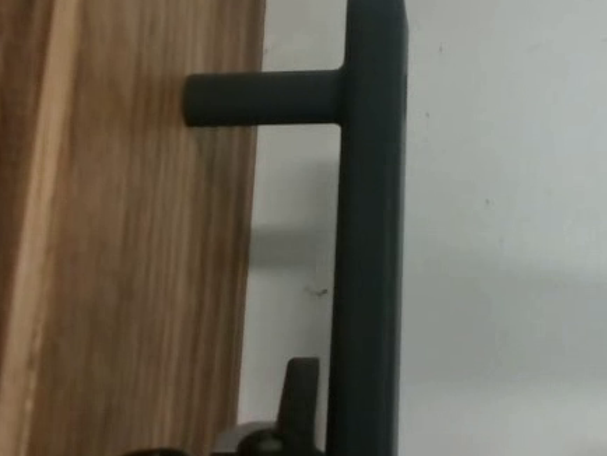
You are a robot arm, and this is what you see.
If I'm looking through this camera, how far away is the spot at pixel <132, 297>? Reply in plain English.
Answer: The spot at pixel <132, 297> sits 19.0 cm from the camera.
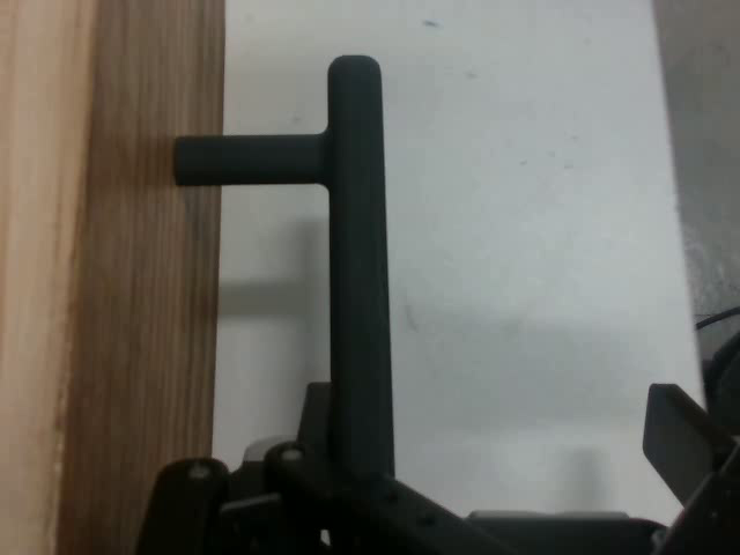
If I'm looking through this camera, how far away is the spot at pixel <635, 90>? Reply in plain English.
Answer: The spot at pixel <635, 90> sits 26.8 cm from the camera.
